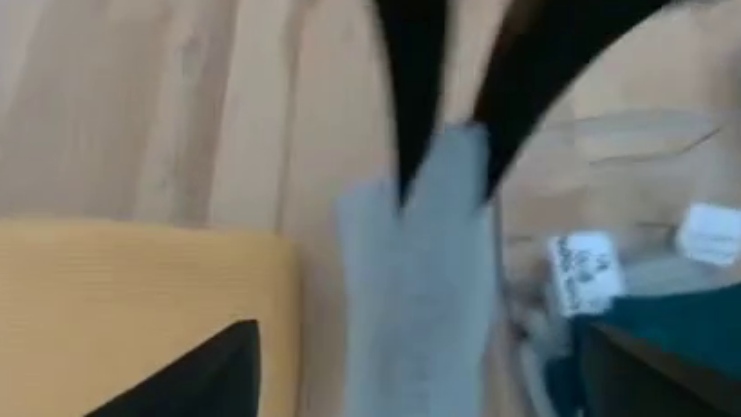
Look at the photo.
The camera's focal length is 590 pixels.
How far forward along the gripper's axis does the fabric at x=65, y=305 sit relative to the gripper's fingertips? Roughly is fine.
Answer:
7 inches.
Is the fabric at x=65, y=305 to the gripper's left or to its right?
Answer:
Left.
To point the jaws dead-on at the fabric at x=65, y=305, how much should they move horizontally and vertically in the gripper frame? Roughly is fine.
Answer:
Left 7 inches and down 3 inches.
